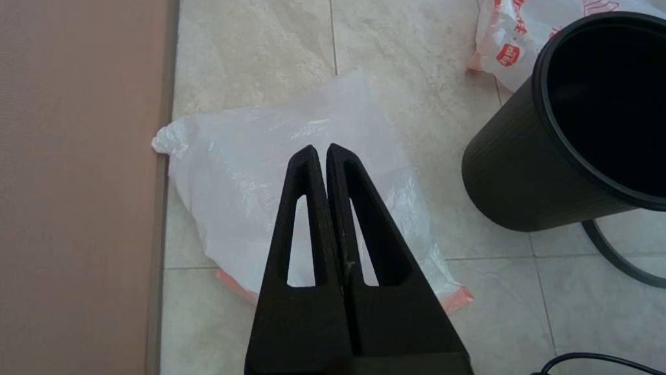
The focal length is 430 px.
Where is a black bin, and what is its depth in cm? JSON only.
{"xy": [562, 176], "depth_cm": 47.9}
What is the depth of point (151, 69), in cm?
64.5
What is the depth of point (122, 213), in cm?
50.9
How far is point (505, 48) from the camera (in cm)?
69.9
